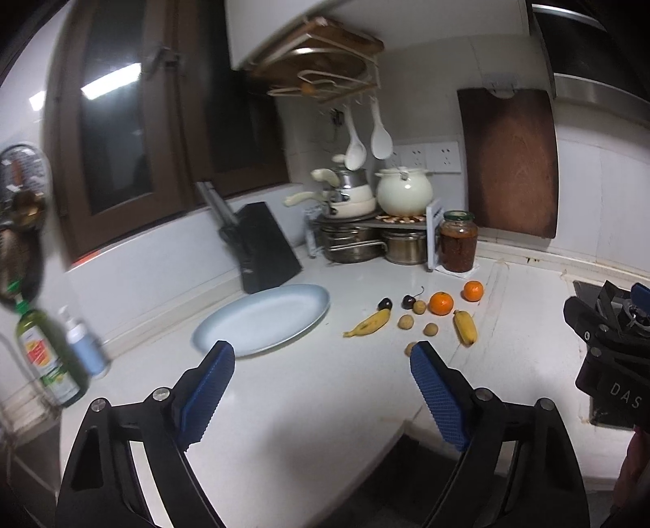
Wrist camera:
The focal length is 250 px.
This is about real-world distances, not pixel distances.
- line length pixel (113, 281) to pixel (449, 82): 101.9cm
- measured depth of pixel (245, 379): 37.0cm
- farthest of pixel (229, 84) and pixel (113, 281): pixel (229, 84)
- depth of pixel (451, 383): 7.5cm
